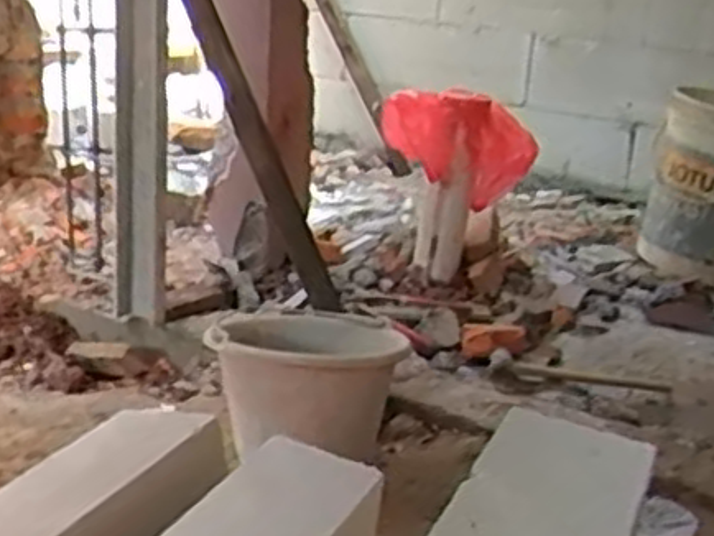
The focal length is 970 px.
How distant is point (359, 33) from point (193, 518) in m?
2.274

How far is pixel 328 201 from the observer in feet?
7.869

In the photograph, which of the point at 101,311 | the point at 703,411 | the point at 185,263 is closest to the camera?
the point at 703,411

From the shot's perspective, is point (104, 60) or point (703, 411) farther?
point (104, 60)

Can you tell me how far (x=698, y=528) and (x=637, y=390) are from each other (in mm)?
367

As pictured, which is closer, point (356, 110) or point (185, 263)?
point (185, 263)

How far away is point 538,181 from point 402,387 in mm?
1318

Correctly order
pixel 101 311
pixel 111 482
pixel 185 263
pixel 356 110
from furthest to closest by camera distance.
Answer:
pixel 356 110 > pixel 185 263 > pixel 101 311 > pixel 111 482

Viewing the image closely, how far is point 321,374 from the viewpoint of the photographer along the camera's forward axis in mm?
1101

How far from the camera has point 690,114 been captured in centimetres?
171.2

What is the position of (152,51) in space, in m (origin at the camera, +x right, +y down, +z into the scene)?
(-0.286, -0.302, 1.387)

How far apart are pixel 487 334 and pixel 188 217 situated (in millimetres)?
817

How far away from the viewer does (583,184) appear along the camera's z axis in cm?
257.9

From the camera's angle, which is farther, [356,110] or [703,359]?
[356,110]

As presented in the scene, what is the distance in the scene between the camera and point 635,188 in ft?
7.563

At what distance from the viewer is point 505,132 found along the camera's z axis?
1.693 metres

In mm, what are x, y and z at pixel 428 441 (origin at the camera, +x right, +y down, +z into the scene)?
(93, 226, 1261)

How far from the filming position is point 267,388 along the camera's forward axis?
1.088 meters

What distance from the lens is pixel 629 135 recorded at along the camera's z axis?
2331mm

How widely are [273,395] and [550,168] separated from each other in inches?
69.06

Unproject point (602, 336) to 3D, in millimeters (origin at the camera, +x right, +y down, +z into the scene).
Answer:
(413, 114, 1619)

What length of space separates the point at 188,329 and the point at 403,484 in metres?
0.484

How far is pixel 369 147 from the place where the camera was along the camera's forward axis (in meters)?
2.771
